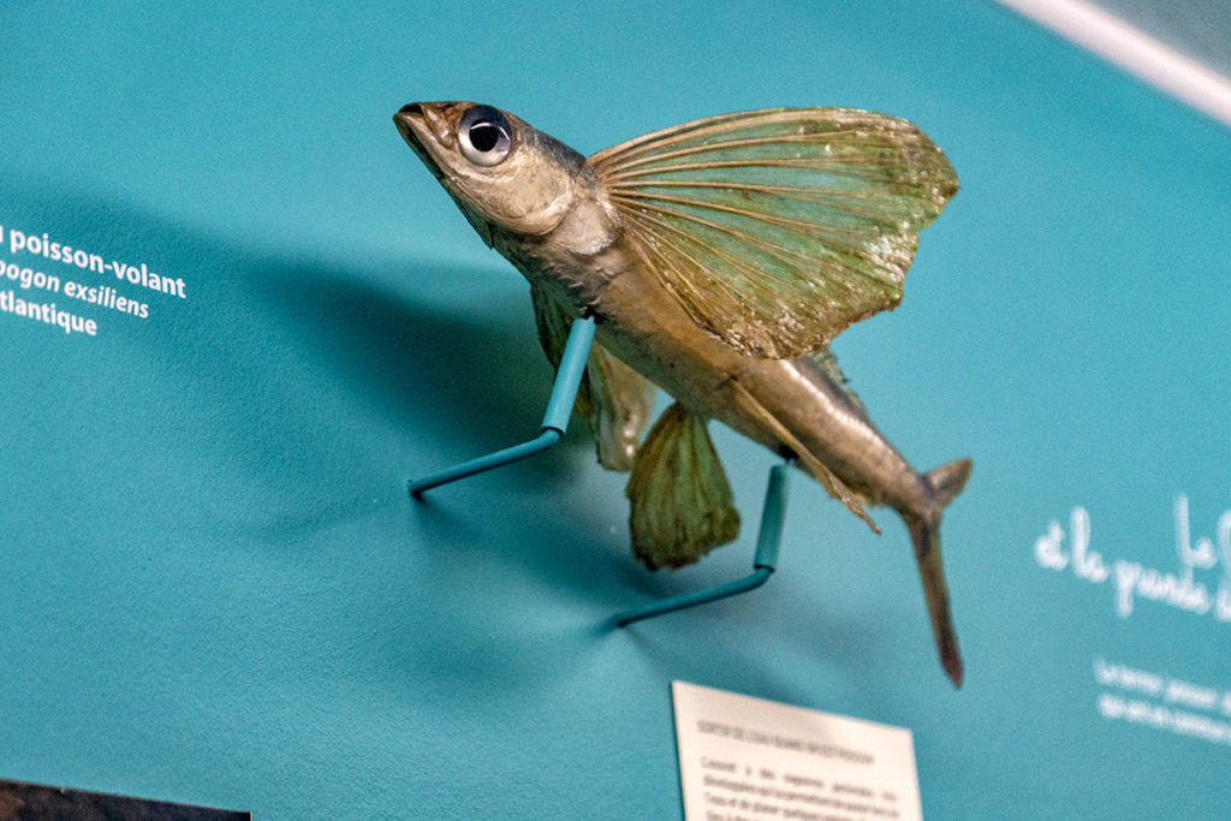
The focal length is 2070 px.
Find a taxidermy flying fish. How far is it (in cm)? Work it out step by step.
Position in the image: (714, 299)
Endpoints: (418, 102), (961, 659)
Size in pixels = √((961 − 418)² + (659 − 102)²) = 778 px
True size ≈ 21.0 cm
Distance = focal length × true size ÷ size in pixels = 2070 × 21.0 ÷ 778 = 55.9 cm
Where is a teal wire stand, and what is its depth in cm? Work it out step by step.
Position in the image: (549, 417)
Endpoints: (411, 497), (594, 339)
Size in pixels = √((594 − 411)² + (497 − 339)²) = 242 px
True size ≈ 6.5 cm
Distance = focal length × true size ÷ size in pixels = 2070 × 6.5 ÷ 242 = 55.6 cm
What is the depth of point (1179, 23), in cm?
81.9
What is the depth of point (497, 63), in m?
0.650
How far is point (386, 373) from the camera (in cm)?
58.8
